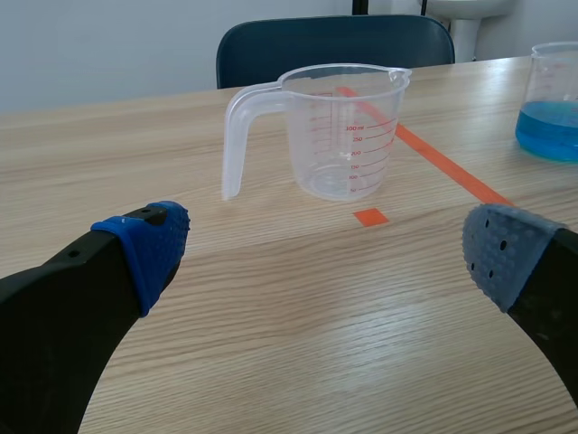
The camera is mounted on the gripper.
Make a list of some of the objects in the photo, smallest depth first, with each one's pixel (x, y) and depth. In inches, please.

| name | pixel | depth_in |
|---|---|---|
| clear plastic measuring cup | [341, 119] | 9.4 |
| orange tape | [368, 217] | 10.5 |
| orange tape | [472, 184] | 11.6 |
| beaker with blue liquid | [547, 123] | 12.4 |
| dark blue chair | [251, 52] | 25.0 |

